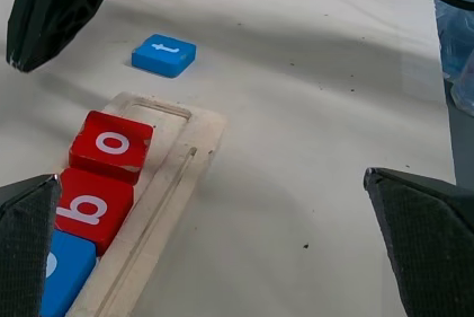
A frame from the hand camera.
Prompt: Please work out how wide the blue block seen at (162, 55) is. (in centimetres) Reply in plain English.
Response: Close to 3.3 cm.

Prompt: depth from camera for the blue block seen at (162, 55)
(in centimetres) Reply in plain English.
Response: It's roughly 26.3 cm from the lens.

